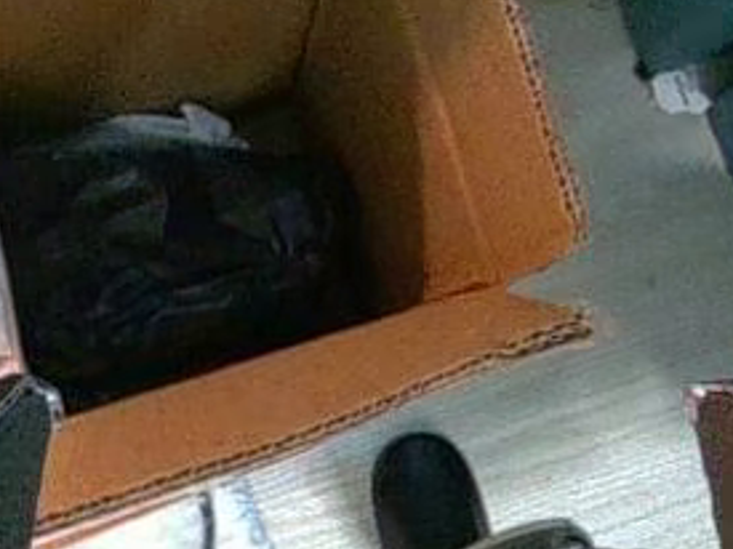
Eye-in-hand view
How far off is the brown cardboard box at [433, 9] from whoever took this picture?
39.7cm

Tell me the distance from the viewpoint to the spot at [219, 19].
53.9cm

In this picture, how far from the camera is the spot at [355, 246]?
62.1cm

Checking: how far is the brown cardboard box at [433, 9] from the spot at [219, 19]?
17.4cm

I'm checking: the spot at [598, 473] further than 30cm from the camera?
Yep

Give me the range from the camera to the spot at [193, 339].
59.3cm

